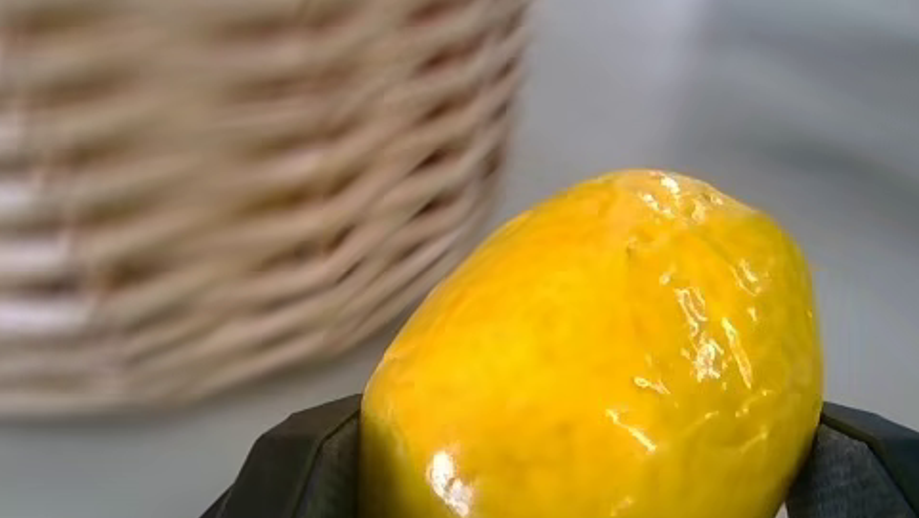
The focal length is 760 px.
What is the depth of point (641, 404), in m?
0.074
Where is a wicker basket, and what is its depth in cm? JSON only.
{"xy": [203, 132], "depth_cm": 11.2}
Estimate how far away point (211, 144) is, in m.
0.114
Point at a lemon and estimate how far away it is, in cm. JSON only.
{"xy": [593, 410], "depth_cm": 7.3}
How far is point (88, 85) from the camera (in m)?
0.100
